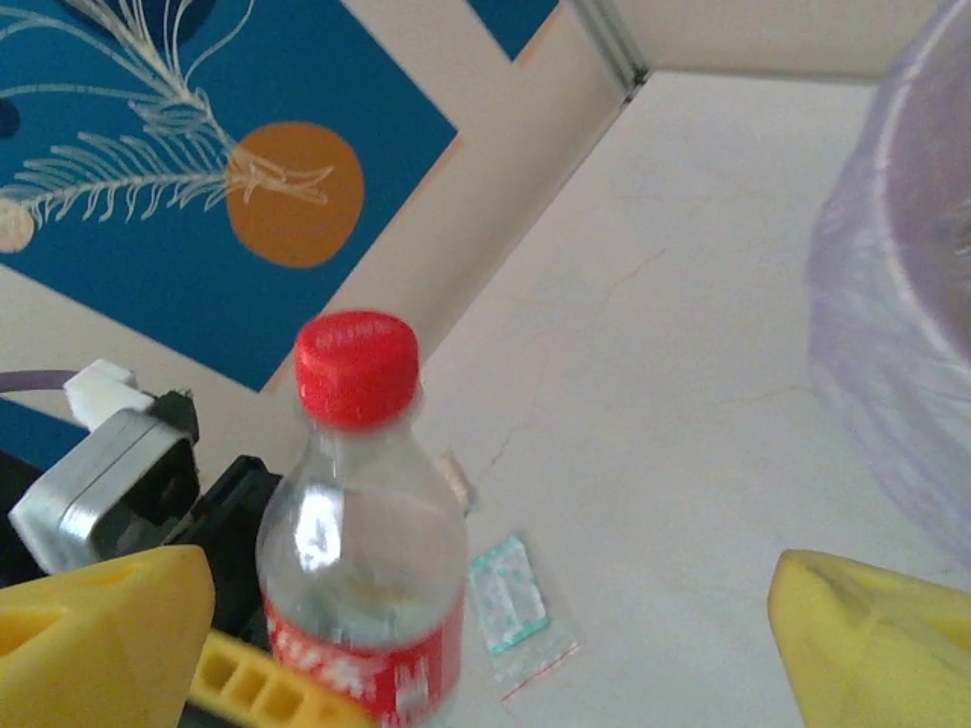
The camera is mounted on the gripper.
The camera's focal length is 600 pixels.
the red-capped bottle horizontal side vs hand	left
in-plane offset from the gripper's centerline to the red cap	0.03 m to the left, then 0.01 m up
remaining stroke from the gripper tips to the red cap	0.05 m
the red-capped bottle approach-axis distance ahead of gripper	0.05 m
